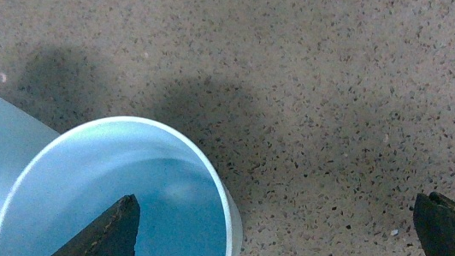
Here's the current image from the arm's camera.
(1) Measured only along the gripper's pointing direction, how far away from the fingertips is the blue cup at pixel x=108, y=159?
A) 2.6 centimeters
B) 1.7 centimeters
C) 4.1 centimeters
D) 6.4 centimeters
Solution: C
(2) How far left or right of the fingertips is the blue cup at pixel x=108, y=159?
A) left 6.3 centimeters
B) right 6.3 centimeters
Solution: A
